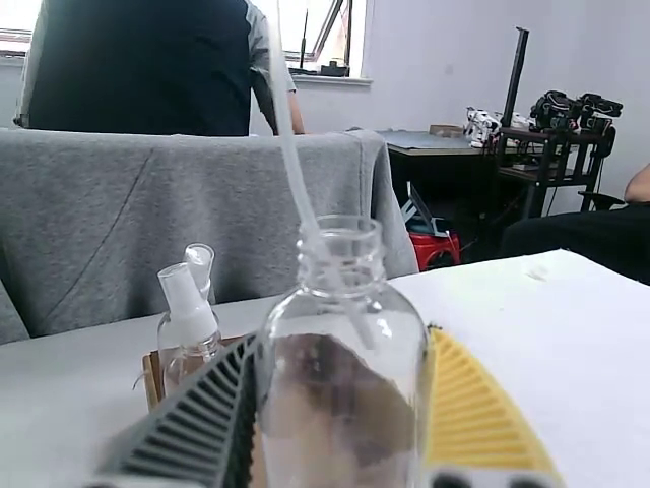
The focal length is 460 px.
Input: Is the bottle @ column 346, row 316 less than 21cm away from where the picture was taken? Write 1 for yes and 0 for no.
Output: 1
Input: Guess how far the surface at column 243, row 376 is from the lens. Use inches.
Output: Around 4.0in
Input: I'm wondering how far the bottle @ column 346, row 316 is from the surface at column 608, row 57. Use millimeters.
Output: Around 2821mm
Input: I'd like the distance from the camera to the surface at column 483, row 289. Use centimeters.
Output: Around 59.1cm
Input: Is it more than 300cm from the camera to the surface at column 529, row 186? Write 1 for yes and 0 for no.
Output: 0
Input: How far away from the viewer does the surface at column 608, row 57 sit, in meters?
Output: Around 2.331m
